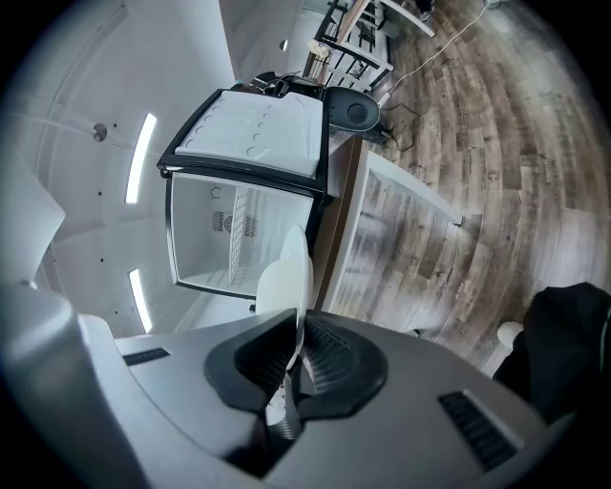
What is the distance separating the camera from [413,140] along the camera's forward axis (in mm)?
867

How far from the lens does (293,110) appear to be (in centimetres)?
40.7

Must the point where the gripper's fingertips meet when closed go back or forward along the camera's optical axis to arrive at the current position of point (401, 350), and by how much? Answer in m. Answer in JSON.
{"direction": "back", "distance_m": 0.056}

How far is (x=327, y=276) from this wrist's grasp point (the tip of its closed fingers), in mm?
285

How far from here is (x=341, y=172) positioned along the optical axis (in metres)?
0.368

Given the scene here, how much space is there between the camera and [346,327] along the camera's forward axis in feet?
0.254

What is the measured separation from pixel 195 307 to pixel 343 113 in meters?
6.213

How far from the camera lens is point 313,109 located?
0.410 metres

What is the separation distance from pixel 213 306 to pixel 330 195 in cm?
577.6

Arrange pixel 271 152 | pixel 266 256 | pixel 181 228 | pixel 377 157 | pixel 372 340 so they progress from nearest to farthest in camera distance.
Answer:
1. pixel 372 340
2. pixel 271 152
3. pixel 377 157
4. pixel 181 228
5. pixel 266 256

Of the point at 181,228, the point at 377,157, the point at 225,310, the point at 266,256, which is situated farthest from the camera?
the point at 225,310

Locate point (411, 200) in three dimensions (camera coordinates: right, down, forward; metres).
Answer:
(0.786, -0.304, 0.891)

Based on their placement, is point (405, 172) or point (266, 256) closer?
point (405, 172)

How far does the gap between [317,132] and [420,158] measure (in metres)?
0.983

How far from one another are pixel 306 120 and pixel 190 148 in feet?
1.202

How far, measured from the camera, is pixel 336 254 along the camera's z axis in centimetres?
37.2

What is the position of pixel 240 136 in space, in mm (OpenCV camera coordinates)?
(-180, -296, 333)

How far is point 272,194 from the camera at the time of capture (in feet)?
1.897

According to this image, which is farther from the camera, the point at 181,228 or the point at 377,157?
the point at 181,228

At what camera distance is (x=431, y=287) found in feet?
2.179

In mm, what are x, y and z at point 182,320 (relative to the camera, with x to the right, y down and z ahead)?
(-3927, 2548, 3510)

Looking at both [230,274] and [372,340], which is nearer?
[372,340]

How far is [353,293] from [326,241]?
3.930 ft

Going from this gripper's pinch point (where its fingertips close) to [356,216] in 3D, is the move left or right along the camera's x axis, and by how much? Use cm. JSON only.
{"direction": "right", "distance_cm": 14.6}

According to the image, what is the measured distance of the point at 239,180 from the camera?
1.081 ft

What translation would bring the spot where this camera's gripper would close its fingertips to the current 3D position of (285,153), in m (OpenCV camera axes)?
(-0.036, -0.259, 0.198)

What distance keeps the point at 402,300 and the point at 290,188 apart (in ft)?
3.294
